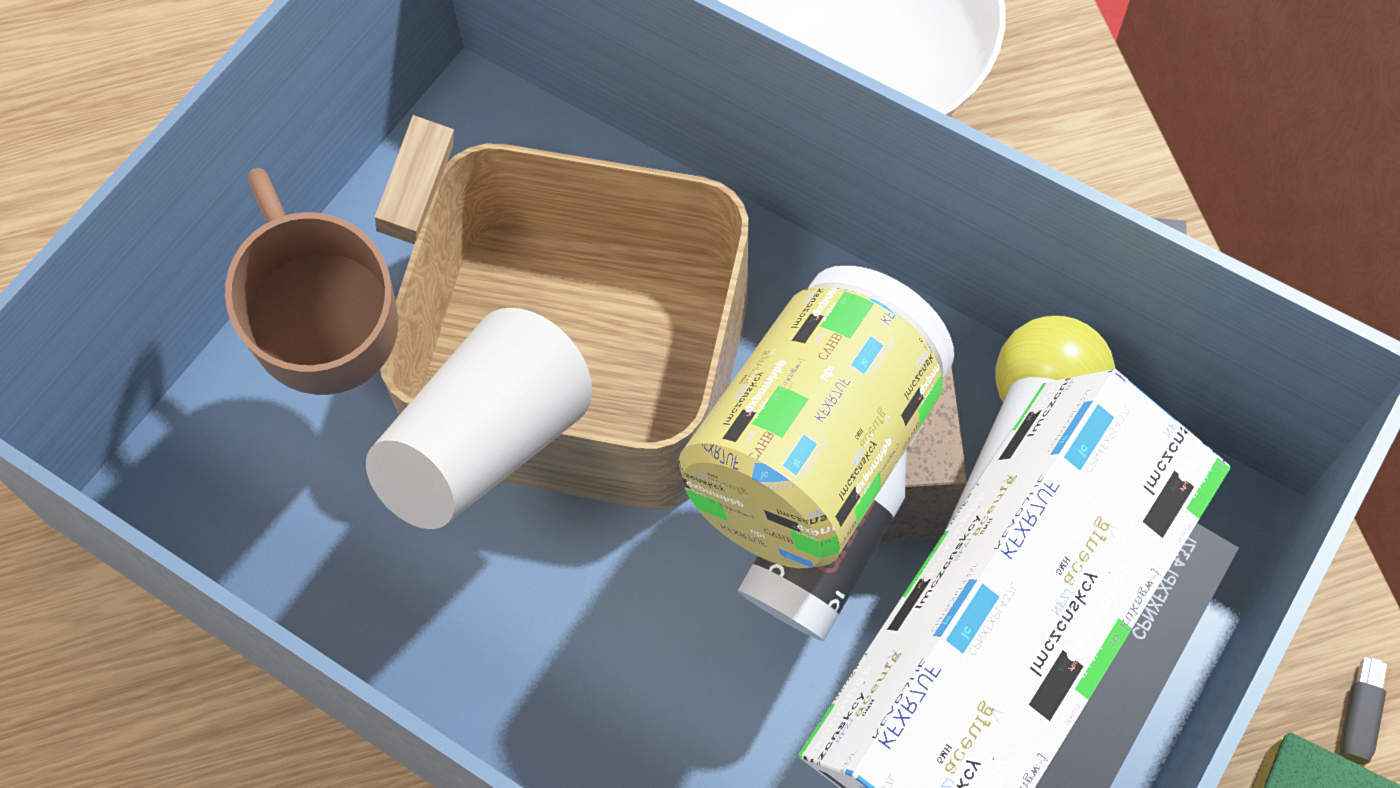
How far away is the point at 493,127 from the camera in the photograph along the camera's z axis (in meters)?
1.035

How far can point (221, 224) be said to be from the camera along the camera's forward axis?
922mm

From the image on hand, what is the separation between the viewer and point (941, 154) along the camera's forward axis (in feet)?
2.787

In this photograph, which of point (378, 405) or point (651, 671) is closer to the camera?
point (651, 671)

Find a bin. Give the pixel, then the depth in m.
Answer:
[600, 285], 0.981 m

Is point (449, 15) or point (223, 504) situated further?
point (449, 15)

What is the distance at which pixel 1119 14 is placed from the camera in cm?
214.4

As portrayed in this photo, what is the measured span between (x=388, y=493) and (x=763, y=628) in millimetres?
233

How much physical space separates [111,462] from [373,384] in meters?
0.155

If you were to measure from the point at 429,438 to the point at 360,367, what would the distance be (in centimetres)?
9.5

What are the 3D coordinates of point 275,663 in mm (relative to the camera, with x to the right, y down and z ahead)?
(-211, 134, 810)

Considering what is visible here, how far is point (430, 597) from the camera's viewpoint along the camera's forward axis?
2.958 feet

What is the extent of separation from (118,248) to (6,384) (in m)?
0.089

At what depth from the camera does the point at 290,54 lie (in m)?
0.898

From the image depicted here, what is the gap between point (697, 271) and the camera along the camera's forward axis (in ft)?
3.226

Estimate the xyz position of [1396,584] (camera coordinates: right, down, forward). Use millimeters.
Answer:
(657, 180, 1540)

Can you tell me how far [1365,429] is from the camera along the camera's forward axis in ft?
2.664

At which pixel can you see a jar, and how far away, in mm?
(818, 417), 719 mm

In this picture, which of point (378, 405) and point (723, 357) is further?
point (378, 405)
